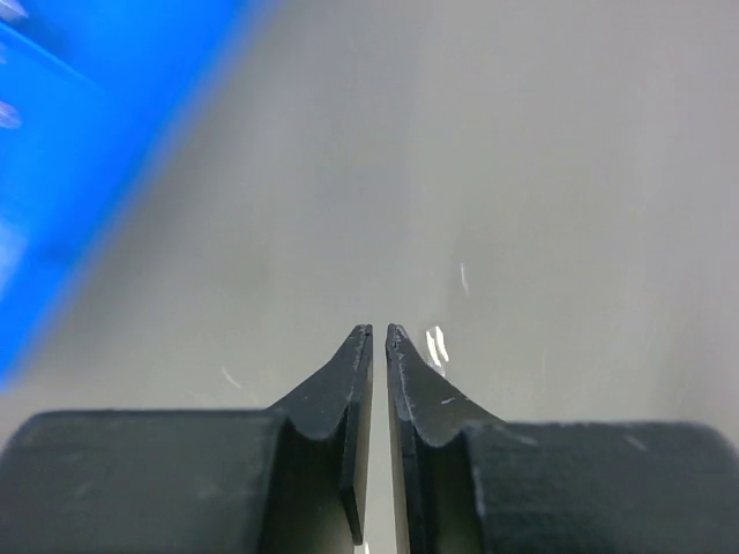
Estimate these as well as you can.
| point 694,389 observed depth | 31.6 cm |
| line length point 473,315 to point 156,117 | 22.0 cm |
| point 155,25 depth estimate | 24.9 cm |
